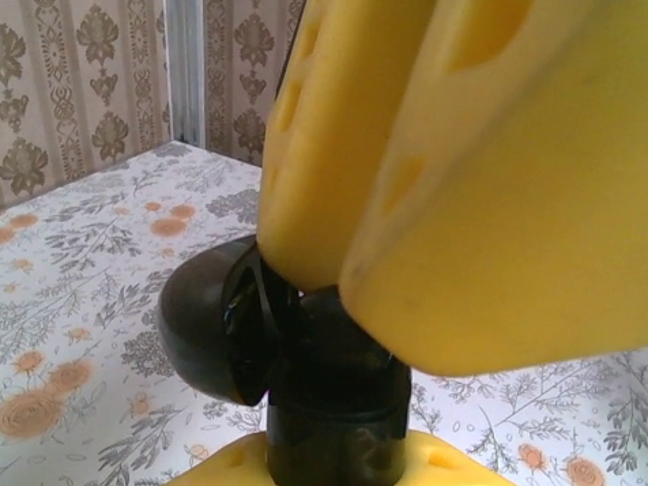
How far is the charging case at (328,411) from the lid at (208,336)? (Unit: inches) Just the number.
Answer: 0.7
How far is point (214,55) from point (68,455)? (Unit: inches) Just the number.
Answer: 25.4
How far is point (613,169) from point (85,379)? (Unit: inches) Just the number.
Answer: 17.4
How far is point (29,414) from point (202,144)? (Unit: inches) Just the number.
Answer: 23.8
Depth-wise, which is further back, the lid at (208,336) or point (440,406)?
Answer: point (440,406)
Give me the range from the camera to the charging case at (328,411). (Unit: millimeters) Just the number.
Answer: 65
